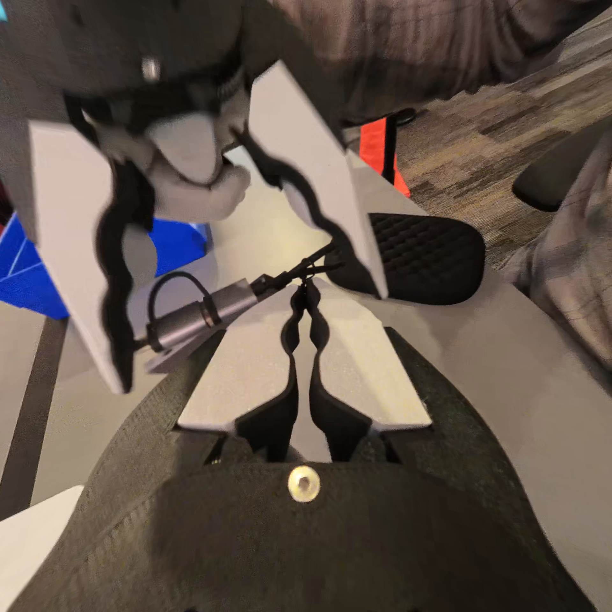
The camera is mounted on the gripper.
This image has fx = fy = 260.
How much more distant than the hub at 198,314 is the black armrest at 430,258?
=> 18.5 cm
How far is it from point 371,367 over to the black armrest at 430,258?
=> 26.7 cm
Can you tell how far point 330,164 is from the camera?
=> 10.4 cm
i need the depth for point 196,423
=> 6.3 cm
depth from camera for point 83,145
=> 8.9 cm
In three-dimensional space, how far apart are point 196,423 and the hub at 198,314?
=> 6.3 cm
